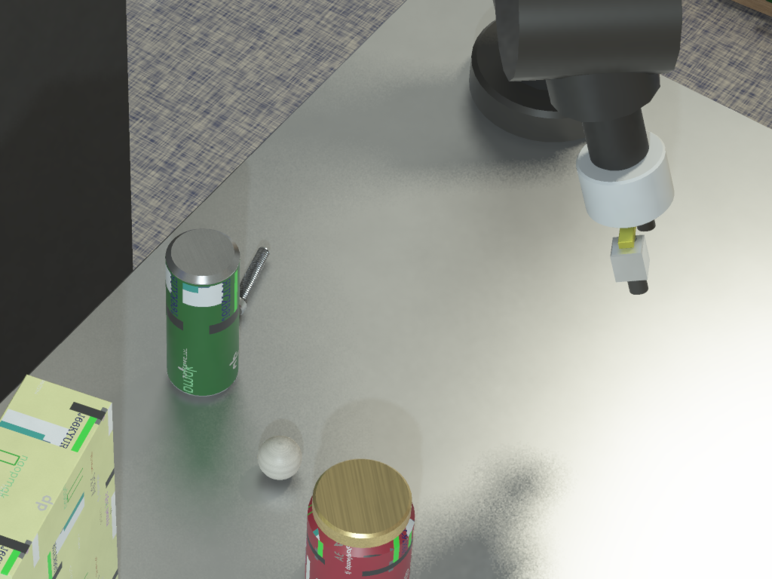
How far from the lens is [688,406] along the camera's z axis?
2.196 m

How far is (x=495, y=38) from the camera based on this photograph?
2393mm

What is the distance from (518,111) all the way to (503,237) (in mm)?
112

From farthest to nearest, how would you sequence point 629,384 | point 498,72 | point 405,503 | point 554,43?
point 498,72, point 629,384, point 405,503, point 554,43

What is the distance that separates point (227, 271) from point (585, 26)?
13.84 inches

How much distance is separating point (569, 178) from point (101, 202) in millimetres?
757

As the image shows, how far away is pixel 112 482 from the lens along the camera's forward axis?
1931mm

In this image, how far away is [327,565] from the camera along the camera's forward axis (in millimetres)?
2017

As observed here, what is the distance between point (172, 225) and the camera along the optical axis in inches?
127.21

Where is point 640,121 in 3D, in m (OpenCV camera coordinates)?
(0.170, -0.113, 1.976)

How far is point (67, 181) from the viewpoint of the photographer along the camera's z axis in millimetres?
2881

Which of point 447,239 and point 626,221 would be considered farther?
point 447,239

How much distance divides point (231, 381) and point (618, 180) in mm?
363

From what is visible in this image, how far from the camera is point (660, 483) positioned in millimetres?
2147

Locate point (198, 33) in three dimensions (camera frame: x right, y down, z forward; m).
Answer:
(-0.218, -0.297, 3.429)

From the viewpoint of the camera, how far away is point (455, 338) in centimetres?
222.8

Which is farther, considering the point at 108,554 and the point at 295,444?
the point at 295,444

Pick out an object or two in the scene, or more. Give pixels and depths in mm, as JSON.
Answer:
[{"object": "can", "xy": [202, 311], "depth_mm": 2102}, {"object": "jar", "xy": [359, 523], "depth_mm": 1991}]
